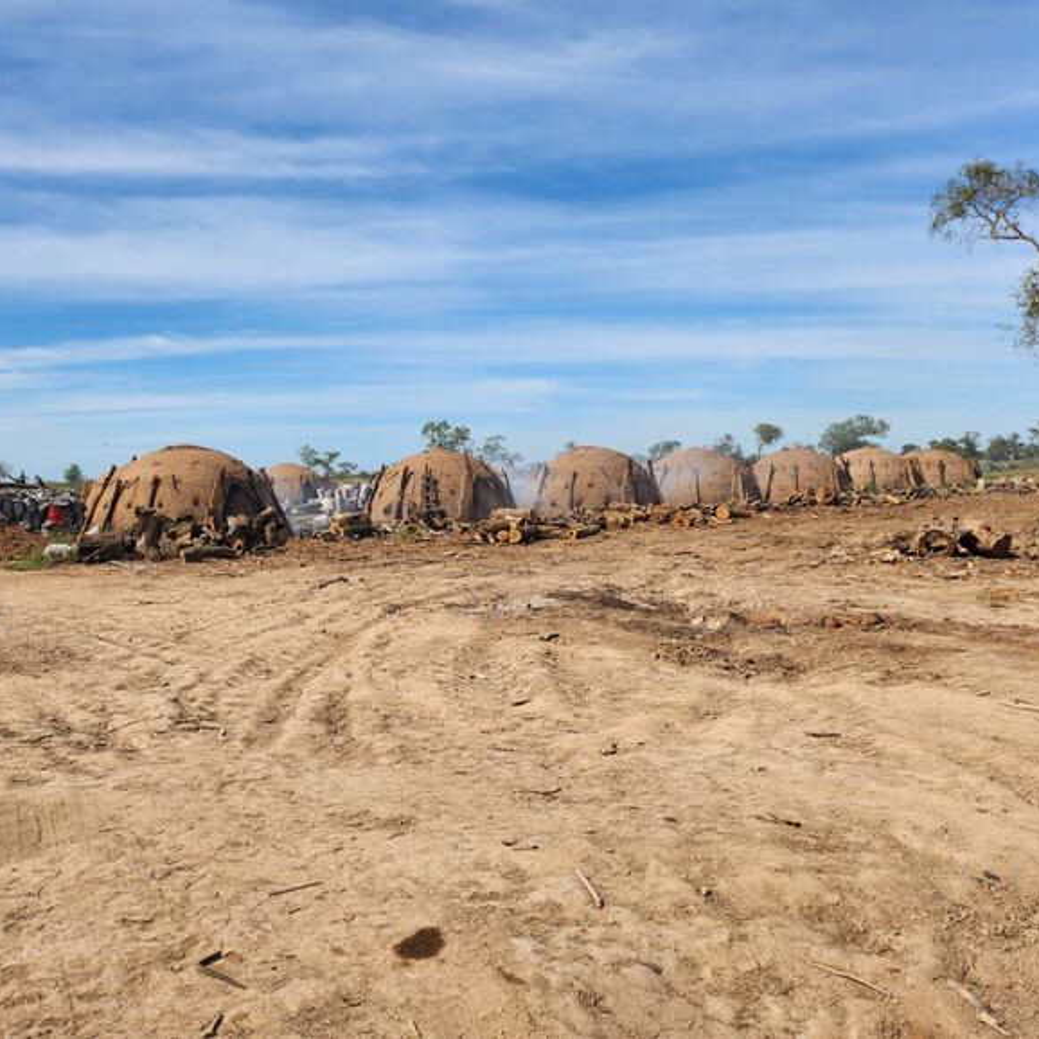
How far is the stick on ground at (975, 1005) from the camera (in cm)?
292.7
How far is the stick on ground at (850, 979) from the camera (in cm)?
306.3
